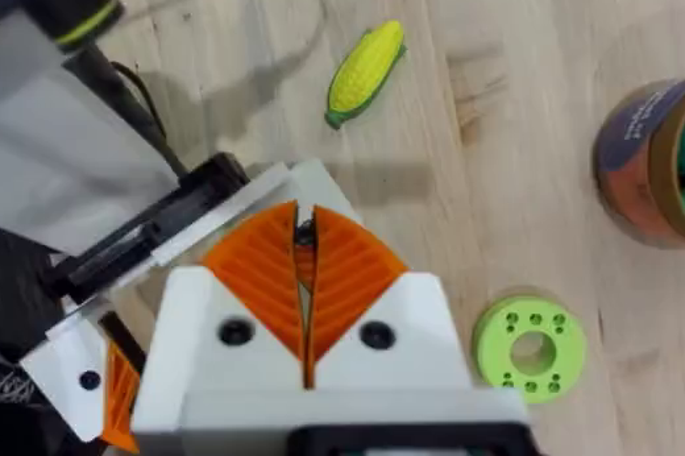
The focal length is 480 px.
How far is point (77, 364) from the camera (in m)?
0.232
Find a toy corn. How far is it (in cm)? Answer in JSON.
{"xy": [366, 66], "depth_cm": 36.2}
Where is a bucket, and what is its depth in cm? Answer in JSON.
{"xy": [663, 140], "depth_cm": 31.4}
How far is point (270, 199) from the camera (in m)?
0.216
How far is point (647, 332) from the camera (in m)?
0.417
